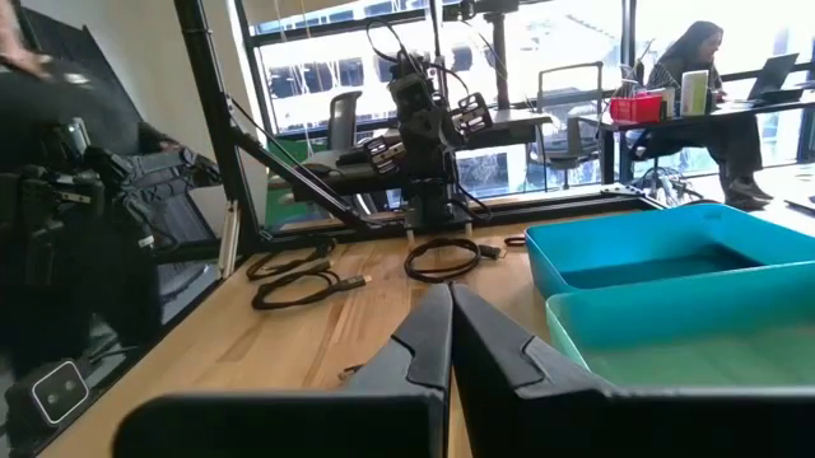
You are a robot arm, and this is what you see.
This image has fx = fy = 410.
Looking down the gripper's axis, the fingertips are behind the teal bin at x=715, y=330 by 22.5 cm.
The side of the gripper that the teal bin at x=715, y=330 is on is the right.
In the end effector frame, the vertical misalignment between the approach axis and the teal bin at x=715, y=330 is 16.4 cm down.
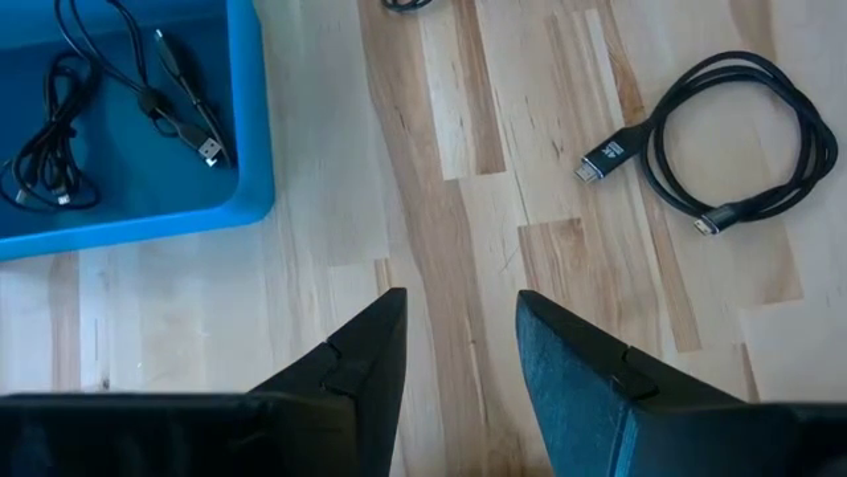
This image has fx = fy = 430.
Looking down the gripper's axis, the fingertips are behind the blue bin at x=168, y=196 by 20.3 cm.
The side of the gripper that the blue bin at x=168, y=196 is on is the left.
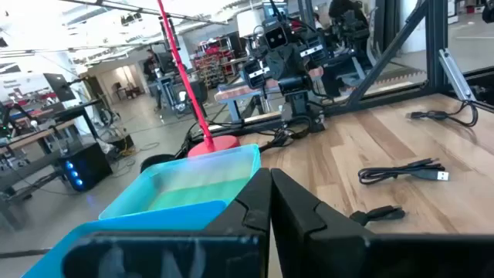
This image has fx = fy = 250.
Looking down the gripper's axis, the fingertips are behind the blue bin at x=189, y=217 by 19.2 cm.
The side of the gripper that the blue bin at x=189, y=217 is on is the left.
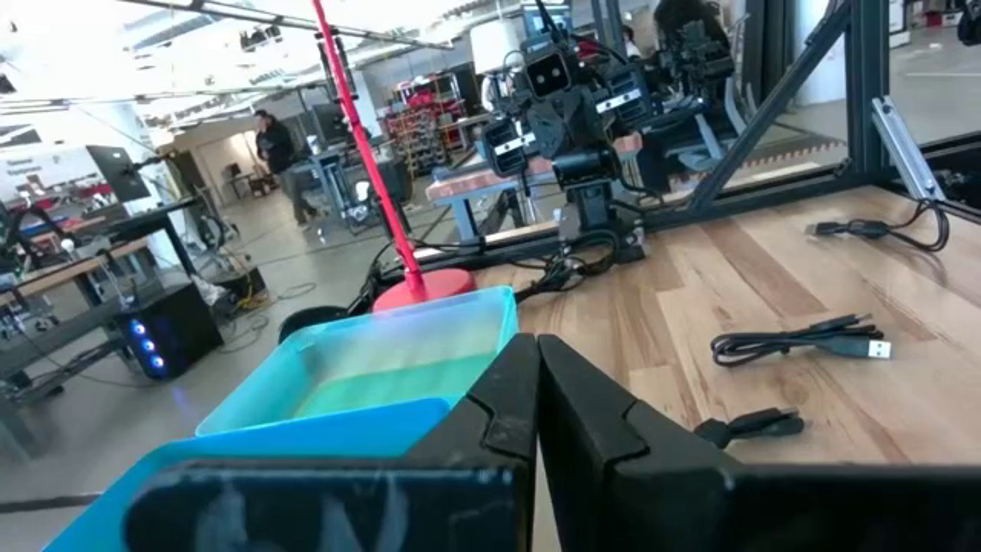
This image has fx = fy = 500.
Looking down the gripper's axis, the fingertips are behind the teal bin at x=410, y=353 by 38.3 cm.
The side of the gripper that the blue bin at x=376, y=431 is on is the left.
